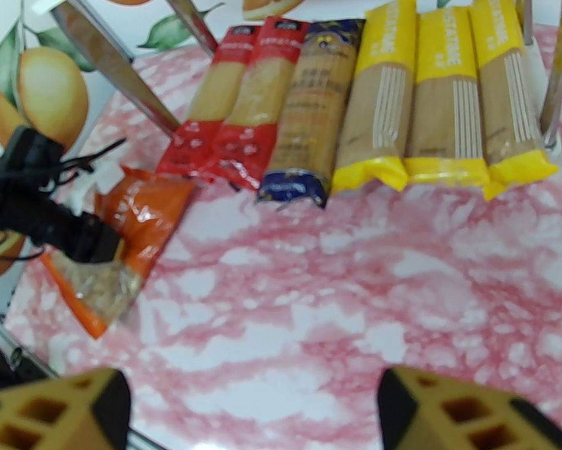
The point at column 478, row 148 lies at roughly 31.8 centimeters from the camera.
Weighing the point at column 524, row 79 against the point at column 30, row 73 for camera distance, the nearer is the point at column 524, row 79.
The z-distance from the camera to the point at column 215, row 354 is 43.3 centimeters.
